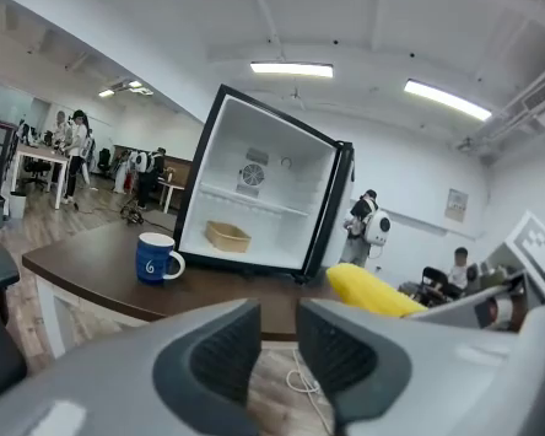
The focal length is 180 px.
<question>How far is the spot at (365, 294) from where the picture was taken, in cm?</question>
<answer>15.7cm</answer>
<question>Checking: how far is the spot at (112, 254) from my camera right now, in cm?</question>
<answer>37.7cm</answer>
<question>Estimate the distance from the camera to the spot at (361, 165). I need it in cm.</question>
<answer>343.3cm</answer>
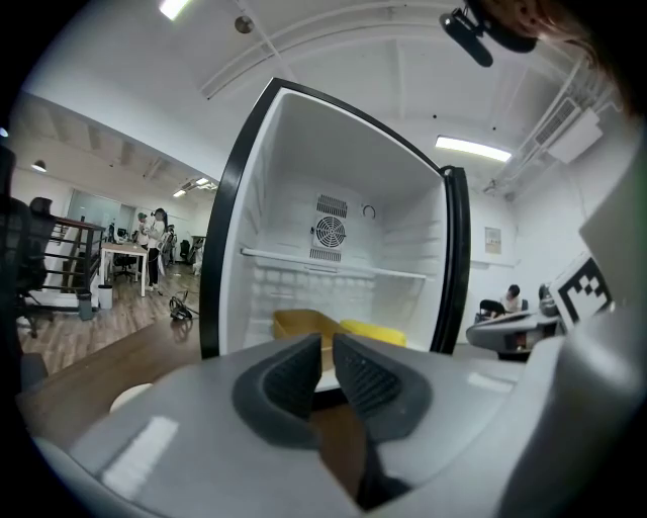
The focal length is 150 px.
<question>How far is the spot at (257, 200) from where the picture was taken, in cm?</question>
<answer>21.7cm</answer>
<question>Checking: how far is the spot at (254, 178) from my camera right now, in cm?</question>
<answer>16.4cm</answer>
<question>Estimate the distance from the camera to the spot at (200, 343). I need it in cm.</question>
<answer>12.6cm</answer>
